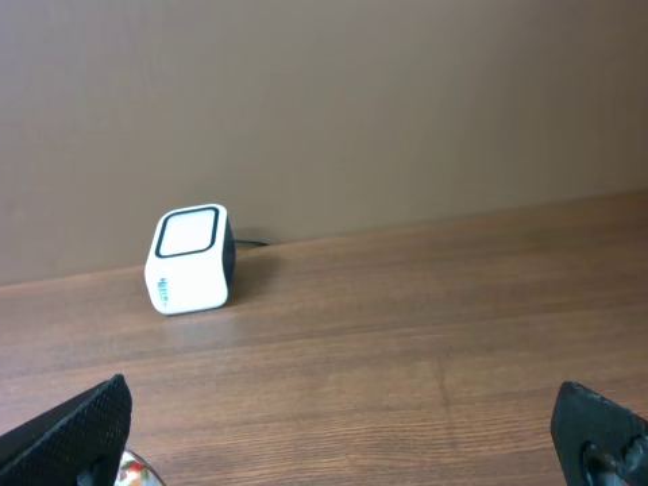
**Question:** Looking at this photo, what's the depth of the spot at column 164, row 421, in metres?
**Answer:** 0.361 m, roughly.

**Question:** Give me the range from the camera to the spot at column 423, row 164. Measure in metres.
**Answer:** 0.593 m, roughly.

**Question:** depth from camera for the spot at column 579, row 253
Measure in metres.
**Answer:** That's 0.484 m.

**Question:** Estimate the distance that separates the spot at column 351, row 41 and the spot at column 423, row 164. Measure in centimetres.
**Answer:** About 18.3 cm, straight-line.

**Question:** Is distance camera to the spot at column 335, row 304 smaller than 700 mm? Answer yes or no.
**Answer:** Yes.

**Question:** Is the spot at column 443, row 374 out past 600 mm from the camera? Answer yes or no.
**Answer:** No.

